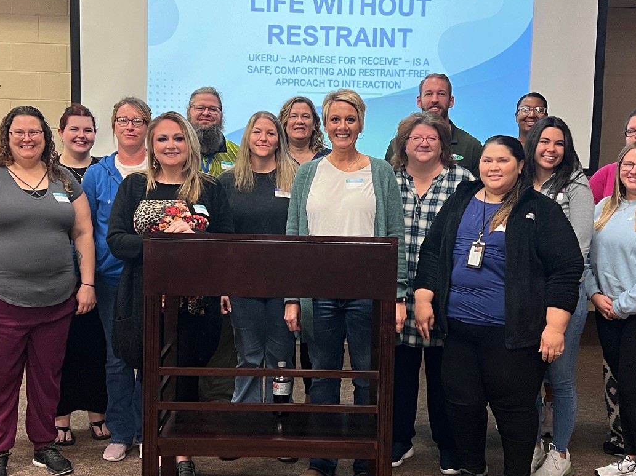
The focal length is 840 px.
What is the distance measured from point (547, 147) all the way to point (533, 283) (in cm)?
68

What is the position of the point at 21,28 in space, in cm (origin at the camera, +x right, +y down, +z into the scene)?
(-210, -149, 593)

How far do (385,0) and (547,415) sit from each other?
9.39ft

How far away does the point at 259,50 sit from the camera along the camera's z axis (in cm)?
549

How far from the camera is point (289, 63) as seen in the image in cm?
549

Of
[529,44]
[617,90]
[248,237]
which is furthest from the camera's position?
[617,90]

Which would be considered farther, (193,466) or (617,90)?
(617,90)

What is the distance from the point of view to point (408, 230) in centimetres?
339

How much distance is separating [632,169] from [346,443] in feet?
5.43

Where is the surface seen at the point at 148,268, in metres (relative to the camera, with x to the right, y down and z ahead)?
(-0.54, 0.10, 2.67)

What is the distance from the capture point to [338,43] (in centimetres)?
550

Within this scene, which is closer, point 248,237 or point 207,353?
point 248,237

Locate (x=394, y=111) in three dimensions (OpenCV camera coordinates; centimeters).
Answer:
(50, -84, 553)

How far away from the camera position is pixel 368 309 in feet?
10.7

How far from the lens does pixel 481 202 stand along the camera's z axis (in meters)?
3.12

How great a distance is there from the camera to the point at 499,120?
565cm

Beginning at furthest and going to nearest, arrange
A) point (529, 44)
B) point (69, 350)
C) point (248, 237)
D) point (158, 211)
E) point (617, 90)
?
1. point (617, 90)
2. point (529, 44)
3. point (69, 350)
4. point (158, 211)
5. point (248, 237)

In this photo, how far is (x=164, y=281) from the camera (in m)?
2.68

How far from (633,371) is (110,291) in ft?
7.35

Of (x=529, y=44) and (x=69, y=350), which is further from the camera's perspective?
(x=529, y=44)

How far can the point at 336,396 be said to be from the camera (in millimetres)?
3251

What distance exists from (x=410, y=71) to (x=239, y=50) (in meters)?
1.14

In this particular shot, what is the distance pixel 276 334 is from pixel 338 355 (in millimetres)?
274
